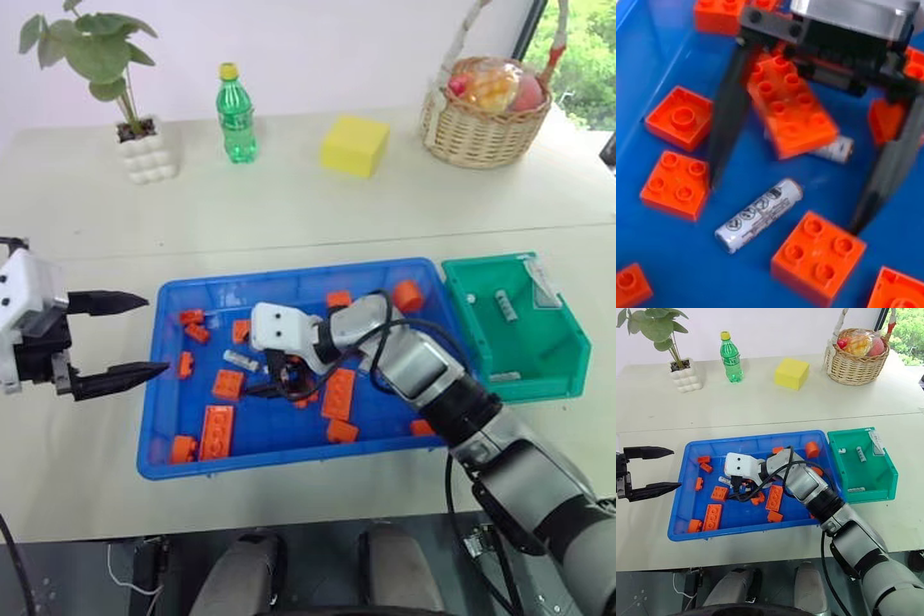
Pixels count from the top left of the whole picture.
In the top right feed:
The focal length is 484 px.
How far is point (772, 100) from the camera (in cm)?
25.2
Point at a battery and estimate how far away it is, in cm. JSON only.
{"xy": [757, 215], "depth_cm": 22.3}
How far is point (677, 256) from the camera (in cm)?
22.8
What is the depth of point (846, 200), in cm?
23.8
